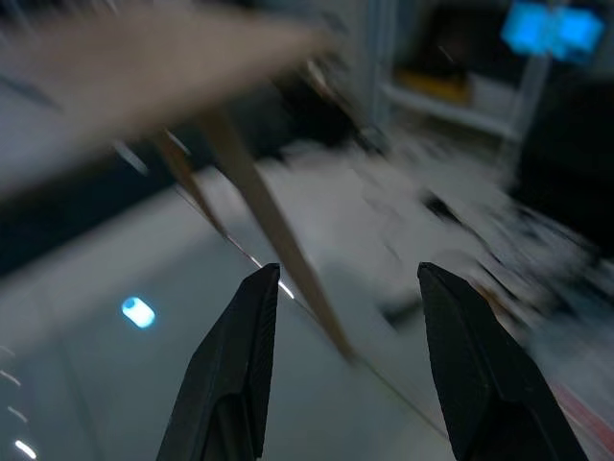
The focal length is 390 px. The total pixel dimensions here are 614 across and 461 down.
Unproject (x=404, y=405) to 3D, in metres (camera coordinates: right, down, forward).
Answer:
(0.209, 0.387, 0.834)

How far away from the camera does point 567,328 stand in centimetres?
82.6

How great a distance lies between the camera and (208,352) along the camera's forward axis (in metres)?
0.077

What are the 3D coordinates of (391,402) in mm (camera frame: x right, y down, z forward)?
(183, 384, 841)

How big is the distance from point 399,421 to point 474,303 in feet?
2.764

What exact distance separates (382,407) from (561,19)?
44.53 inches

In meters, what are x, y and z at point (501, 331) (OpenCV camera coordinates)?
(0.040, 0.022, 0.081)

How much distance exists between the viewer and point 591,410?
707mm

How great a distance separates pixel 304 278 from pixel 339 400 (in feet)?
1.035

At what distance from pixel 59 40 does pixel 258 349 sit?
1.114 meters

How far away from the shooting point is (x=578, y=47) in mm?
1085

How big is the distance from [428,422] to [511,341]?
0.853 meters

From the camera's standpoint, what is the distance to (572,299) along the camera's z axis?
898 millimetres

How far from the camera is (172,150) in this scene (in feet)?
3.301

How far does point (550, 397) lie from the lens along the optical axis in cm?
6.9

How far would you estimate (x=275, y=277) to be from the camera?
10.8 cm

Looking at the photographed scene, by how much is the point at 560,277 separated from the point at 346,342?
21.99 inches

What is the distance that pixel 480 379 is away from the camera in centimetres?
7.3
